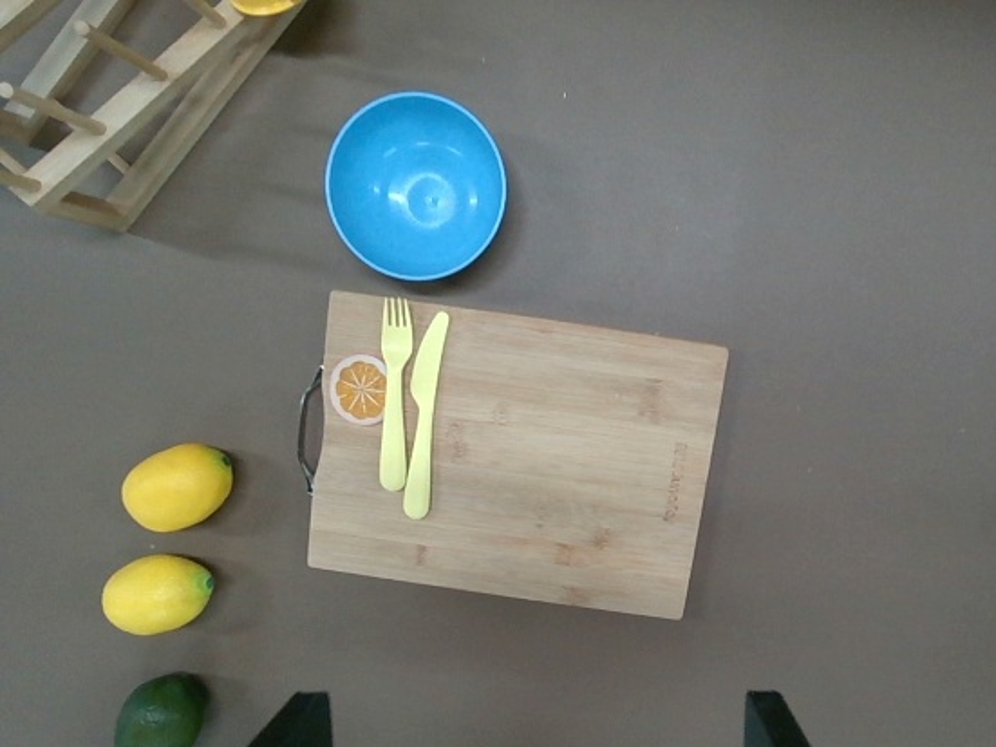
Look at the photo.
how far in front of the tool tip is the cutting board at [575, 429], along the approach 420 millimeters
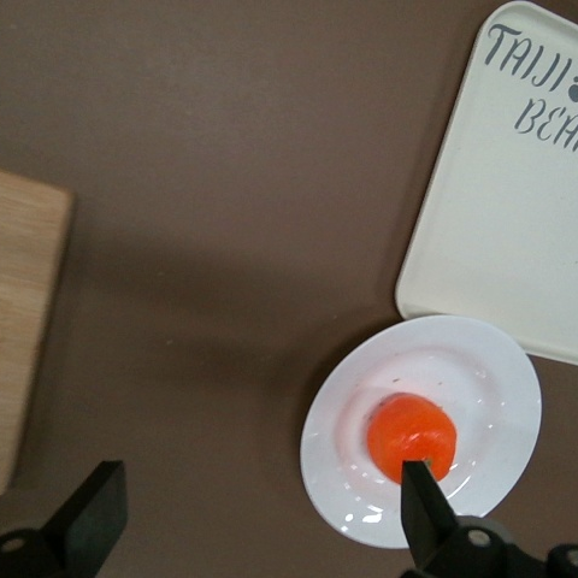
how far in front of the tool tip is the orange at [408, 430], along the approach 210 millimeters
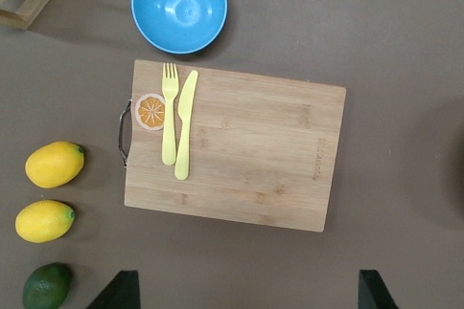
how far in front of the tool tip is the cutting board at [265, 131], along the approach 419 millimeters
